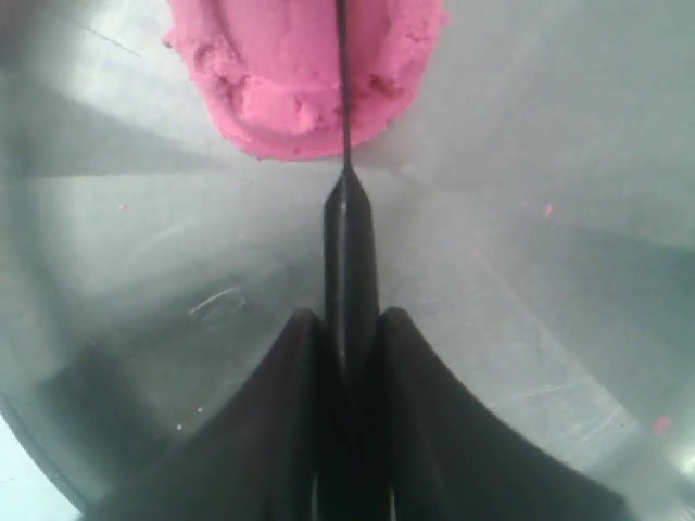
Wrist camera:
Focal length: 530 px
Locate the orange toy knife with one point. I can't find the orange toy knife in this picture.
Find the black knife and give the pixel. (350, 232)
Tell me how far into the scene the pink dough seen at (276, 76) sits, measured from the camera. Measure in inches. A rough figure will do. 4 inches
